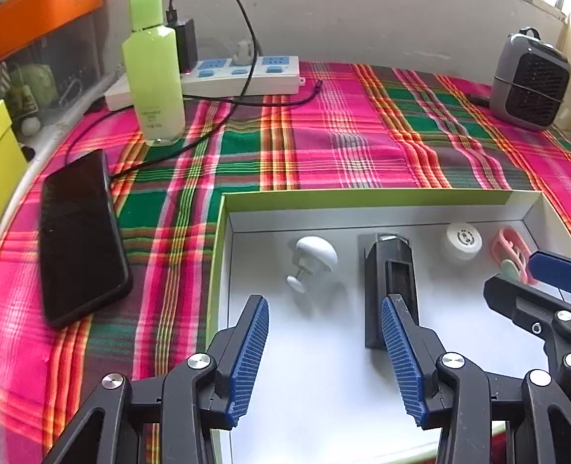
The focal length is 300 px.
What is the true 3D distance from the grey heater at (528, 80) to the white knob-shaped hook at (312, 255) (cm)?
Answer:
37.5 cm
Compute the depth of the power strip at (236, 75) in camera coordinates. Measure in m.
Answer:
0.317 m
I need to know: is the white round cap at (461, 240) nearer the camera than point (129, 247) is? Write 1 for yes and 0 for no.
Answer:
1
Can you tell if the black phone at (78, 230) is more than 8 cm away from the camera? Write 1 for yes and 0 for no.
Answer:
1
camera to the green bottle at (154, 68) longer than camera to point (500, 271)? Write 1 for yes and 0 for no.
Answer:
1
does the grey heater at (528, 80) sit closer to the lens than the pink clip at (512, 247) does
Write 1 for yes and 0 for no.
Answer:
0
